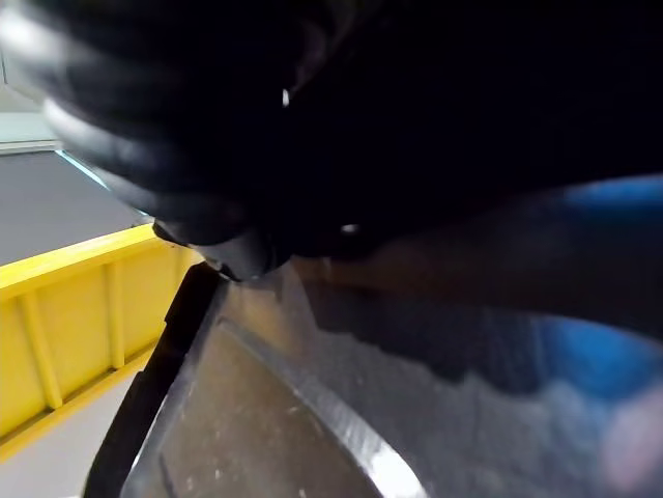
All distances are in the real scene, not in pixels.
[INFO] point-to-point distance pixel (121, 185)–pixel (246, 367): 4 inches.
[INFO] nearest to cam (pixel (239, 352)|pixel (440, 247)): Pixel (440, 247).
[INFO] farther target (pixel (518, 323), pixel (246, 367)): Pixel (246, 367).
